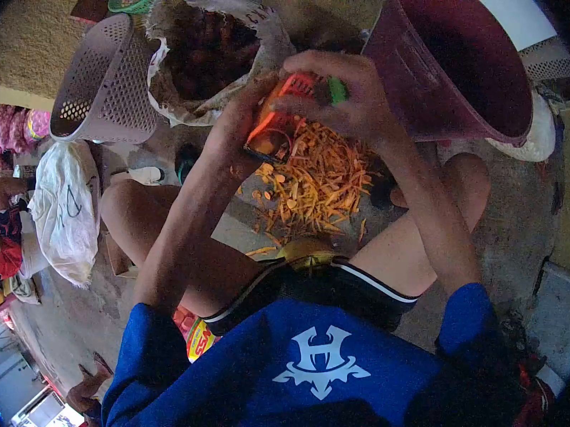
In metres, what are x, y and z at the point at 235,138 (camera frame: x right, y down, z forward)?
(-0.051, -0.078, 0.216)

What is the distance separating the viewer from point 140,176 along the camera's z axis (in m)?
0.778

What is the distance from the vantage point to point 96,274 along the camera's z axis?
0.822 meters

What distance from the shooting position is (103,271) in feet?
2.775

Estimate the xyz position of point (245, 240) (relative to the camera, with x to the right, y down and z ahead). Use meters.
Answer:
(-0.145, 0.102, 0.808)

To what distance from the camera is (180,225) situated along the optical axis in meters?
0.235

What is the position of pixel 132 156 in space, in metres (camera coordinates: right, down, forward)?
(-0.659, -0.252, 0.769)

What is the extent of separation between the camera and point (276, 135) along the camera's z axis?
22.7 centimetres

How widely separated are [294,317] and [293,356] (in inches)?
2.12

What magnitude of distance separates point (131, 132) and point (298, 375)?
84.4 centimetres

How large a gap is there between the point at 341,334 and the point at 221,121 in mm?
277

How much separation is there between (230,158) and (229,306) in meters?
0.257

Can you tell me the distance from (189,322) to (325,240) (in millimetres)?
599

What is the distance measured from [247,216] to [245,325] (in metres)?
0.581

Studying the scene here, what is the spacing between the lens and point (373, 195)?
0.767 meters

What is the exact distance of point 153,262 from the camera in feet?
0.782

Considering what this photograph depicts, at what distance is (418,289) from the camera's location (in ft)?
1.065

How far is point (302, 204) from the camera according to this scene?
2.536 ft
